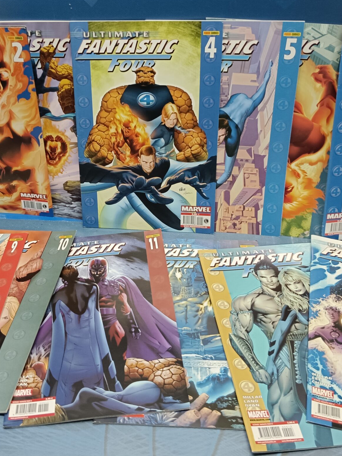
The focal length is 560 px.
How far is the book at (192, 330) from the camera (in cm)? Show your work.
Edges: (179, 238), (179, 426)
Actual size: about 20.2 cm
Size in the image = 426 - 238 = 188 px
Depth = focal length * actual size / size in the image = 560 * 20.2 / 188 = 60.2 cm
